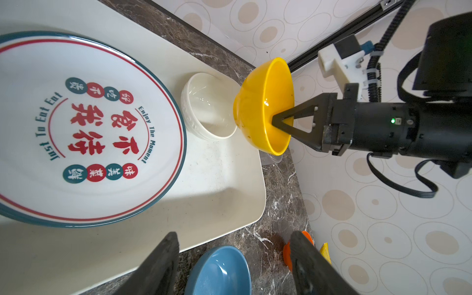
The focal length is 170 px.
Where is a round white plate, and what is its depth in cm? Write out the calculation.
Pixel: (94, 139)
Opposite edges: (93, 40), (93, 225)
Span in the image = 225 - 40 = 185 px
Real span ~ 19.5 cm
Distance from the camera = focal length * real span / span in the image = 170 * 19.5 / 185 = 17.9 cm
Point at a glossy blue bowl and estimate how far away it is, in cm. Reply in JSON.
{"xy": [220, 274], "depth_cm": 27.9}
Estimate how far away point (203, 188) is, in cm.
30.3
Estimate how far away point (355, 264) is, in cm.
58.2
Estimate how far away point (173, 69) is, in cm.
27.2
